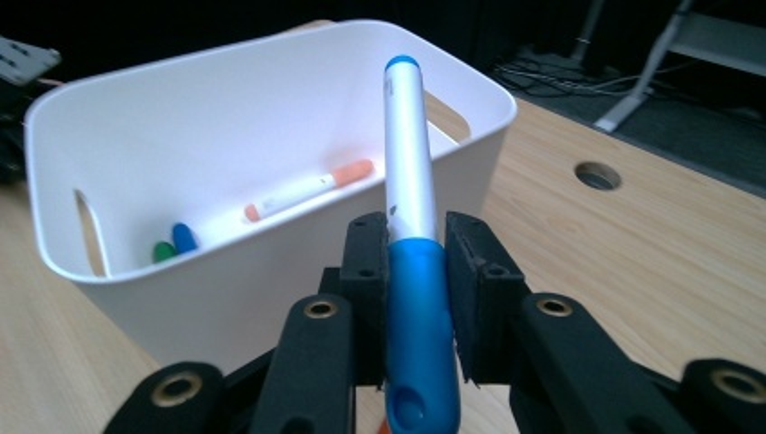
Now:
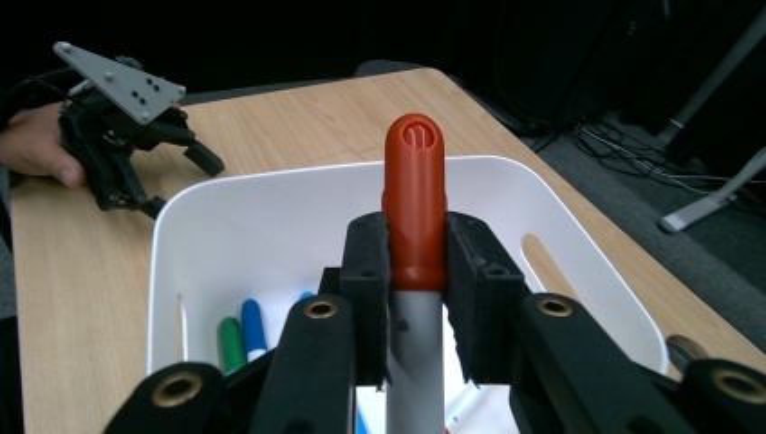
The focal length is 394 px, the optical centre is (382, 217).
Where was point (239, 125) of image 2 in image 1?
hidden
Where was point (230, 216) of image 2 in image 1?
[118, 123]
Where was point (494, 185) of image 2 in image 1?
[368, 51]
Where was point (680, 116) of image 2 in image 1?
[584, 33]
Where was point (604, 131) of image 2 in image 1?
[522, 65]
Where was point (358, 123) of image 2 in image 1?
hidden
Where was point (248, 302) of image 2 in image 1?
[178, 227]
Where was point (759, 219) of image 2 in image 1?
[677, 103]
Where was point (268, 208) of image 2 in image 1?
[155, 110]
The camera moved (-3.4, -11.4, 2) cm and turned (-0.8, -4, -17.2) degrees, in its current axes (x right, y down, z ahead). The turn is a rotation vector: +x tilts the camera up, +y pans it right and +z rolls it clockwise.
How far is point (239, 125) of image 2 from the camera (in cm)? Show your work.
In image 1: hidden, so can't triangulate
Depth by eye ≈ 49.7 cm
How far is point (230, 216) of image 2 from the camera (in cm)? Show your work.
In image 1: (118, 123)
Lens distortion: small
Corrected for the turn = (118, 123) rotated by (0.8, 4, 17.2) degrees = (193, 54)
Disparity in y = 54 - 216 = -162 px
Pixels from centre = 54 - 217 = -163 px
Depth = (focal length × move down - pixels from centre × move ahead) / disparity = (394 × (-11.4) - (-163) × 2) / (-162) = (-4491.6 - (-326)) / (-162) = -4165.6 / (-162) = 25.7 cm
